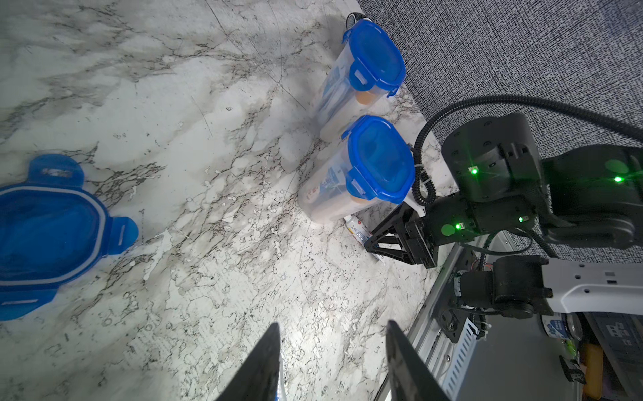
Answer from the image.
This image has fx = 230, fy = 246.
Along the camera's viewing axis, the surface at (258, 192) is 12 in out.
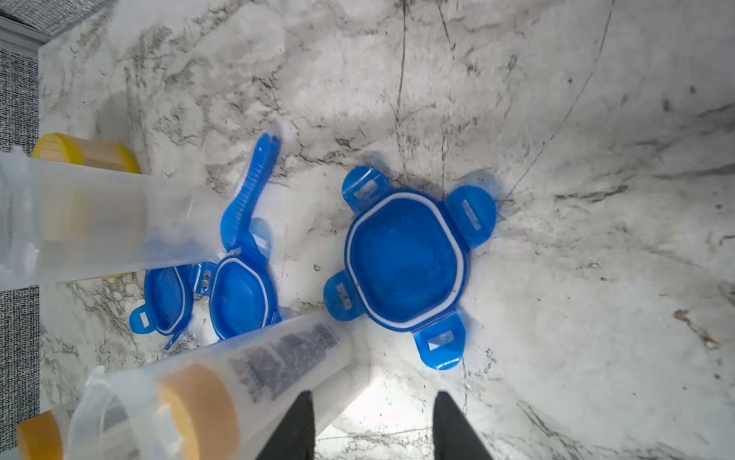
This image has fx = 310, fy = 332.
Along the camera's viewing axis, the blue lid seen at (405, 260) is 8 in out.
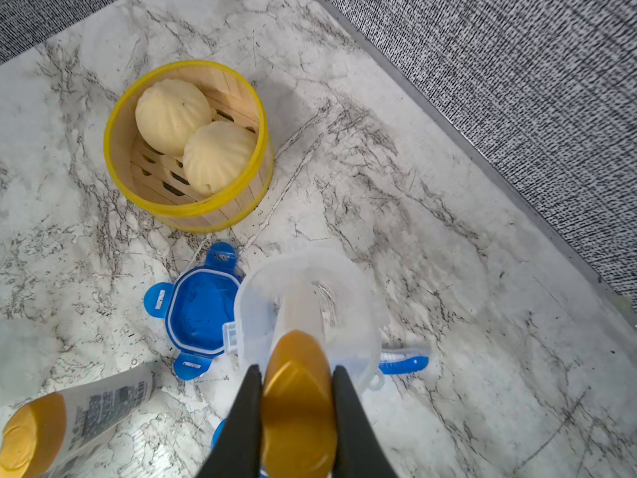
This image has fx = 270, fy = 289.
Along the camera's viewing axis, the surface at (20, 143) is 12 in out.
